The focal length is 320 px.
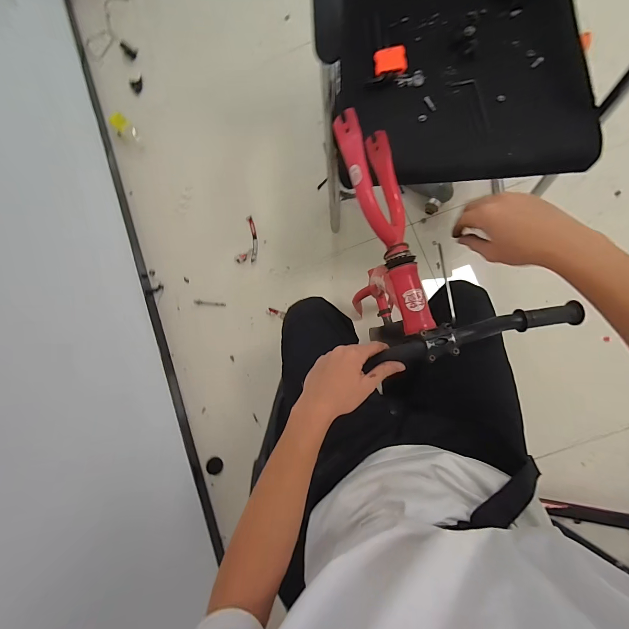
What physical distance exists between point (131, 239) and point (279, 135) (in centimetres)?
66.5

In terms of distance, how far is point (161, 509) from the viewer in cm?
84.6

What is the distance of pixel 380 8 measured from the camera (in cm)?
64.7

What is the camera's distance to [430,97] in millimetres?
611

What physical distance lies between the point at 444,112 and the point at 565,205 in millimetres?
691

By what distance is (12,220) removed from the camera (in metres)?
0.725

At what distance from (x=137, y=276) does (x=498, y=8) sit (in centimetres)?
114.3

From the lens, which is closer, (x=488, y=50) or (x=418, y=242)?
(x=488, y=50)

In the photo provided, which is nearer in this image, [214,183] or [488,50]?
[488,50]

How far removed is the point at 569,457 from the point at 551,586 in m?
0.960

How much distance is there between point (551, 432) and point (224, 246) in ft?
4.164

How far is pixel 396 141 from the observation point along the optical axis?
0.603 m

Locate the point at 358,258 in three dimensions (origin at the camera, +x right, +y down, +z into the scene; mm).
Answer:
(154, -196, 1118)

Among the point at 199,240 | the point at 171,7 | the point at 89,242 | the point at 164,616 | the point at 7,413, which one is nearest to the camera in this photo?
the point at 7,413

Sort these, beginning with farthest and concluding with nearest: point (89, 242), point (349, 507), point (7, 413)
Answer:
point (89, 242), point (7, 413), point (349, 507)

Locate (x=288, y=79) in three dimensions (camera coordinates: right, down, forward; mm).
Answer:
(-98, -870, 1174)

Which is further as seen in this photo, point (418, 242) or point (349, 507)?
point (418, 242)

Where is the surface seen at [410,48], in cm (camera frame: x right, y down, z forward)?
(19.2, -53.1, 63.3)

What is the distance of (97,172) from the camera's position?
3.568 feet

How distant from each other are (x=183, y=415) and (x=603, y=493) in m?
1.266

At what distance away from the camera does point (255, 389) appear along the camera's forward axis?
41.14 inches

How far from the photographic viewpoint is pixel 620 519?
2.602 ft

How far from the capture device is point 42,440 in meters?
0.558
